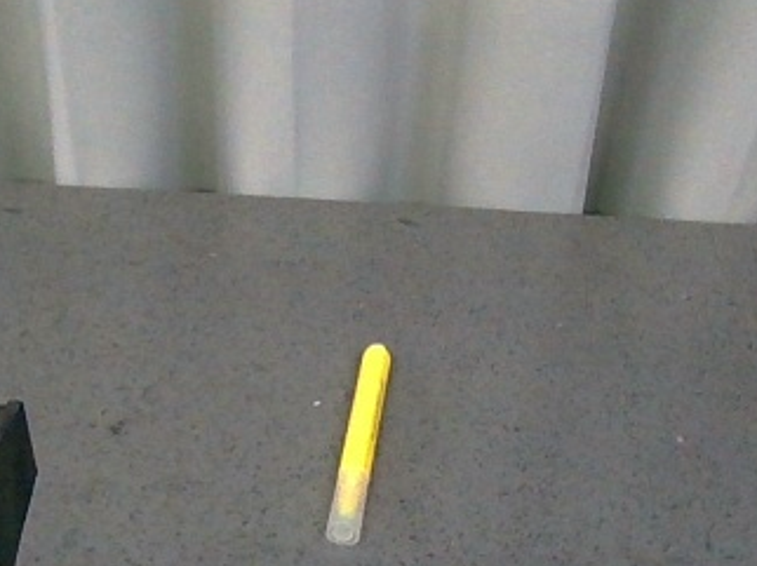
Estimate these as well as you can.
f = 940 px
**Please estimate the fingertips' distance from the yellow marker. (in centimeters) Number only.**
34.1

